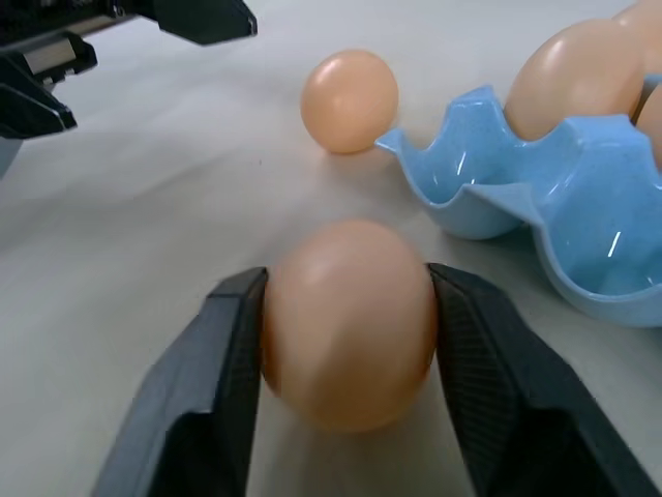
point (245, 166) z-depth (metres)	0.194
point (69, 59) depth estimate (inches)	6.7
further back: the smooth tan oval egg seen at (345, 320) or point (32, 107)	point (32, 107)
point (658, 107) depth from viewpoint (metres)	0.122
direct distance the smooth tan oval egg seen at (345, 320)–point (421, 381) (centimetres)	2.2
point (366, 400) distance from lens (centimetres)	8.0
